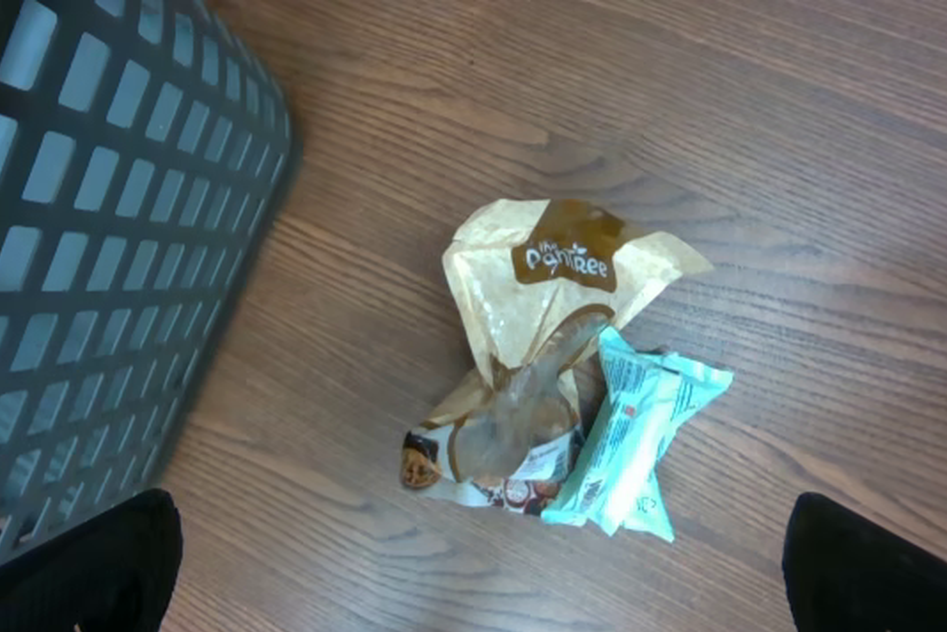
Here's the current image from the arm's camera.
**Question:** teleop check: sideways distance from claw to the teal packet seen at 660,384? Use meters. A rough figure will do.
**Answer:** right 0.11 m

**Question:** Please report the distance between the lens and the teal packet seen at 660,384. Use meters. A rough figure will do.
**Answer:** 0.33 m

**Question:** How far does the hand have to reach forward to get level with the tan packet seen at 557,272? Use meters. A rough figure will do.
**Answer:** 0.22 m

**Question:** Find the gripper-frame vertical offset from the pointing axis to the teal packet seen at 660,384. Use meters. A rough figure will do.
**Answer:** down 0.11 m

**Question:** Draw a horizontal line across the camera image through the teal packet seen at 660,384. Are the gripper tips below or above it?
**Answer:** below

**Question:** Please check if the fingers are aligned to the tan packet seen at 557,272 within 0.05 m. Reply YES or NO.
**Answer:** NO

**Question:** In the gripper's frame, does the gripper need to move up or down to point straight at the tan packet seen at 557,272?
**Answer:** down

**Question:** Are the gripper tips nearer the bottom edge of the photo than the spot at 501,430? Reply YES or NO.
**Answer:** YES

